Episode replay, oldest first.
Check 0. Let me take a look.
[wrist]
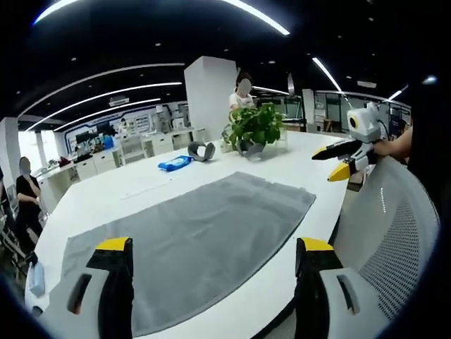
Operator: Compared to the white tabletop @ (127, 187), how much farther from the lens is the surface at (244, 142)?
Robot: 246 millimetres
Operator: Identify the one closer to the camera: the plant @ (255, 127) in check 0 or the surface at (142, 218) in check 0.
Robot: the surface at (142, 218) in check 0
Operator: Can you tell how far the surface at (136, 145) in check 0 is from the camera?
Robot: 2429 millimetres
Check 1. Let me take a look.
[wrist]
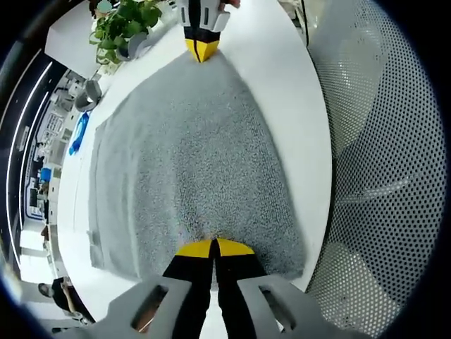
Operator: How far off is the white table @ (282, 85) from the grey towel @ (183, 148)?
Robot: 131 millimetres
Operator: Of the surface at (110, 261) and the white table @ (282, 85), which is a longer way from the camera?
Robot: the surface at (110, 261)
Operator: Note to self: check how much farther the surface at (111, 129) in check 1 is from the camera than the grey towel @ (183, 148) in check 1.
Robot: 93 millimetres
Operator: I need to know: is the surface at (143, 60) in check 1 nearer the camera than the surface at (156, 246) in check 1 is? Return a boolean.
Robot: false
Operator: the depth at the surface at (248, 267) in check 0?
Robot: 214 millimetres
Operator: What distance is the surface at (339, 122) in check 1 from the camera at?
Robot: 105 millimetres
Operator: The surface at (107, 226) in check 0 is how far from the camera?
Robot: 326 millimetres
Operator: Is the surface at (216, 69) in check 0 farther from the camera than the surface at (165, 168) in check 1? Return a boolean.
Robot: true
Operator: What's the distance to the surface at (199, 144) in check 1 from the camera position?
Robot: 149 millimetres
